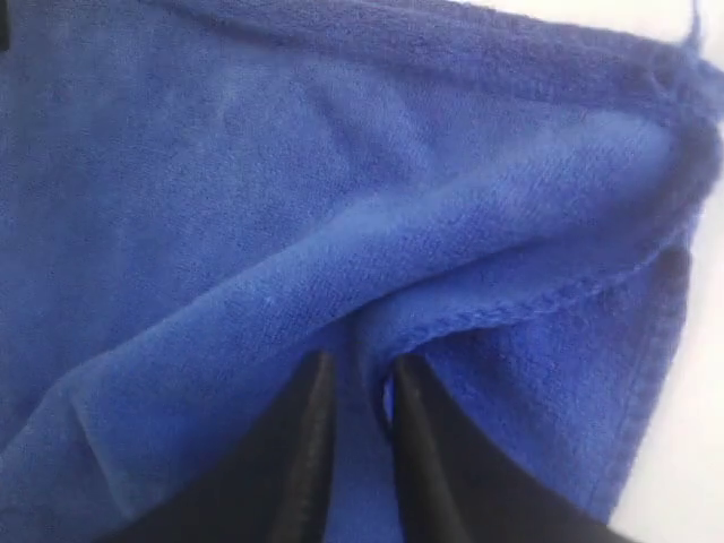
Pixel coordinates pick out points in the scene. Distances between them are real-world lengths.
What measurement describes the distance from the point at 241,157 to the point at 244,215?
0.064 ft

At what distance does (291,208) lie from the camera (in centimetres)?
16.2

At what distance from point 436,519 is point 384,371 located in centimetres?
6.7

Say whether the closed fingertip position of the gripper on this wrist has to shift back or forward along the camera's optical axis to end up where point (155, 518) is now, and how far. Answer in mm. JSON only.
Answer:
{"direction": "back", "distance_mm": 59}

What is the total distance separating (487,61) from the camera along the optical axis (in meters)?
0.149

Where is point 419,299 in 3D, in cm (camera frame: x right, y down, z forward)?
(1.4, 1.2, 13.3)

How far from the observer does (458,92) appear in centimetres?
15.2

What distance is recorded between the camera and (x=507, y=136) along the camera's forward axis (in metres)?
0.143

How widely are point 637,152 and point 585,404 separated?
0.189 feet

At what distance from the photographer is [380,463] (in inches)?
5.35

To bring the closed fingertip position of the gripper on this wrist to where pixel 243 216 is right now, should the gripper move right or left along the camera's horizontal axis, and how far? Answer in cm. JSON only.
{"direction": "left", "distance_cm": 3.4}

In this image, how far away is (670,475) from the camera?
0.402ft

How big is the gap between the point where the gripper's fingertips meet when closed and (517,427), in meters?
0.037

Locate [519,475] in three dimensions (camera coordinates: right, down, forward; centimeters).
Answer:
(2.1, 3.0, 7.4)

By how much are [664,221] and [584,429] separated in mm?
49

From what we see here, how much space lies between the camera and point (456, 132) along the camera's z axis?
14.9 cm

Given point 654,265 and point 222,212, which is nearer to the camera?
point 654,265

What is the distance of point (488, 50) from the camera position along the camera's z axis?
0.488ft

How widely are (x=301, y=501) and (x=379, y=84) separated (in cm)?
12.3

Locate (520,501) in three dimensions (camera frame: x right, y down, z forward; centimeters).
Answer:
(1.9, 3.0, 6.7)

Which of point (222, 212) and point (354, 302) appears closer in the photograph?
point (354, 302)

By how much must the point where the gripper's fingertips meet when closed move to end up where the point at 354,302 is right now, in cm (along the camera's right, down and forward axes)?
(-0.1, -1.8, 1.6)

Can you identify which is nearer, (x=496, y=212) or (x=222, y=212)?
(x=496, y=212)

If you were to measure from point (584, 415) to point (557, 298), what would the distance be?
26mm

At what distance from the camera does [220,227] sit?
16.8 cm
